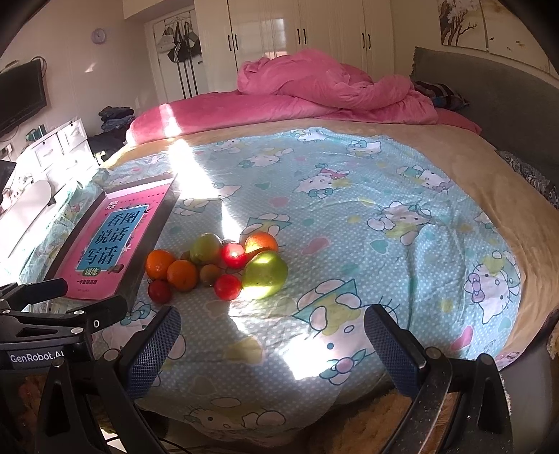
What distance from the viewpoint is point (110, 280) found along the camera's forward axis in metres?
0.25

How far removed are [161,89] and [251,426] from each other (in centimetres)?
387.6

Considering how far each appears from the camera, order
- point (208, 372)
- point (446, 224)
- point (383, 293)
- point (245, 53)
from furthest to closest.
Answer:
point (245, 53)
point (446, 224)
point (383, 293)
point (208, 372)

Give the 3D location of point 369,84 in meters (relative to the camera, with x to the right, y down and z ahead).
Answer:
(0.332, -0.530, 0.644)

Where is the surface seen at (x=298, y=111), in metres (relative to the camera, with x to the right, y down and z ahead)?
(0.076, -0.447, 0.773)

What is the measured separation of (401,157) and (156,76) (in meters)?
3.67

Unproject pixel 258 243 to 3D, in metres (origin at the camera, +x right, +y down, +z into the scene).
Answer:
(-0.025, 0.020, 0.259)

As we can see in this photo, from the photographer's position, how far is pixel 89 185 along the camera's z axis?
0.50m

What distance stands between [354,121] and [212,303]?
2.765ft

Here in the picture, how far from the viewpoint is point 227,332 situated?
0.20 m

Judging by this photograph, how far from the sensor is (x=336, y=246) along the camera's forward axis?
0.877 feet

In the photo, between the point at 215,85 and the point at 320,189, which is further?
the point at 215,85

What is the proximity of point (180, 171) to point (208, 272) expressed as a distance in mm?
356

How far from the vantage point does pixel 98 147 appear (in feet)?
4.20

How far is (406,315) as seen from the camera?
191mm

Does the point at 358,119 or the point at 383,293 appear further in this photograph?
the point at 358,119

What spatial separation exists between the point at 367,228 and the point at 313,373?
0.644ft

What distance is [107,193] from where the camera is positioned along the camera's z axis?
1.374ft

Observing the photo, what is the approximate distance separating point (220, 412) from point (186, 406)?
0.05 meters

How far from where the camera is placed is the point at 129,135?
0.81m

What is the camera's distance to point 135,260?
0.25 meters

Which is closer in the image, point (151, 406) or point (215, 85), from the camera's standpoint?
point (151, 406)

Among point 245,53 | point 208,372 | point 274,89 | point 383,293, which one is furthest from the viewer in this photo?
point 245,53
